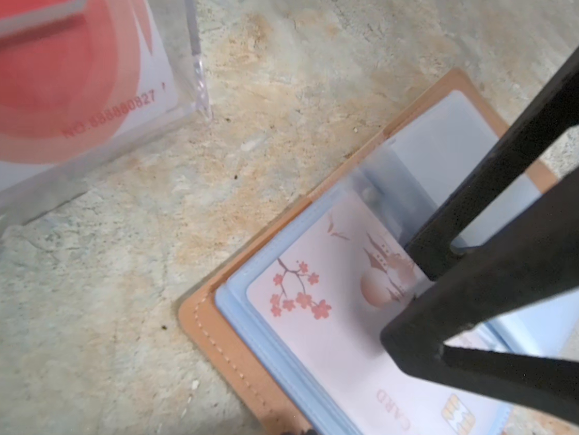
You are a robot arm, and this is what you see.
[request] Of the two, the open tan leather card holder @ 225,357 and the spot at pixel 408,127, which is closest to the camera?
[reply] open tan leather card holder @ 225,357
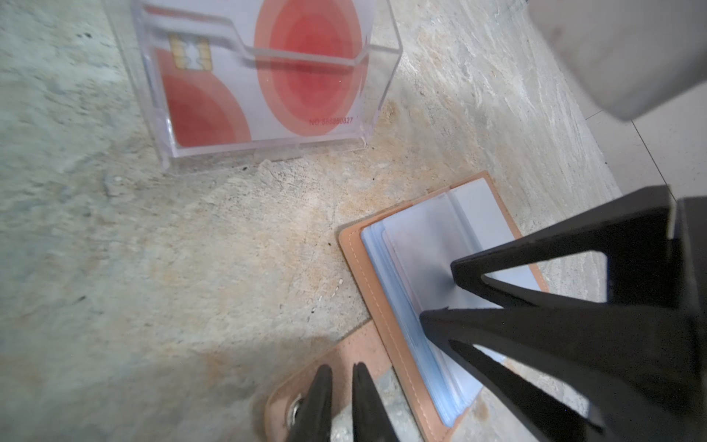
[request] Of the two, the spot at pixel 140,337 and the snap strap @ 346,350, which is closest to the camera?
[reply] spot at pixel 140,337
